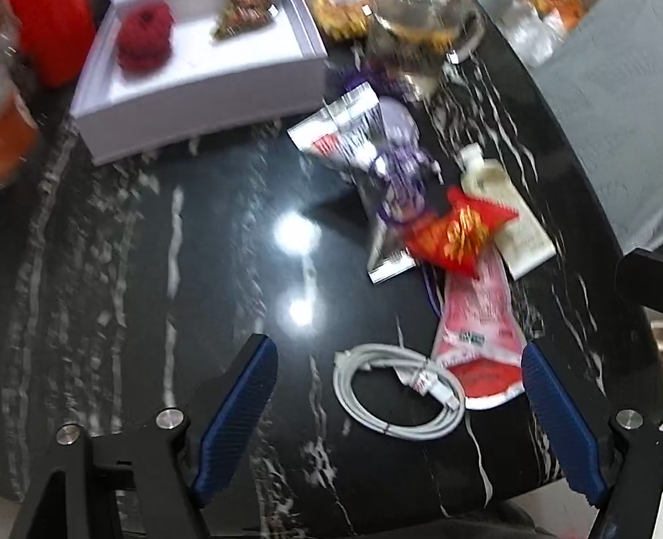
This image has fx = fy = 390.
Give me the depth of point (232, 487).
~19.8 cm.
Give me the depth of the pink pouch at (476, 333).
~22.6 cm.
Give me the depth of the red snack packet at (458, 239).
~23.0 cm.
